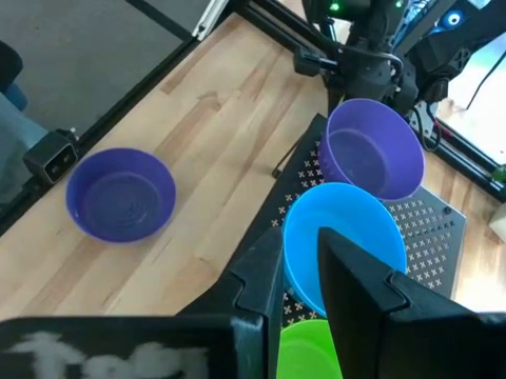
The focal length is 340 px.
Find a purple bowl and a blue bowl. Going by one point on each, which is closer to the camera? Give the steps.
Purple bowl: pixel (121, 190), depth ≈ 43.6 cm
Blue bowl: pixel (334, 205), depth ≈ 32.8 cm
Depths: 32.8 < 43.6
Answer: blue bowl
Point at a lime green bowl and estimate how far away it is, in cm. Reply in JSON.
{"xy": [309, 359], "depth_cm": 27.9}
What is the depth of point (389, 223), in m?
0.315
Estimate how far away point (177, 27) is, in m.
1.645
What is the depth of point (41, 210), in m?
0.395
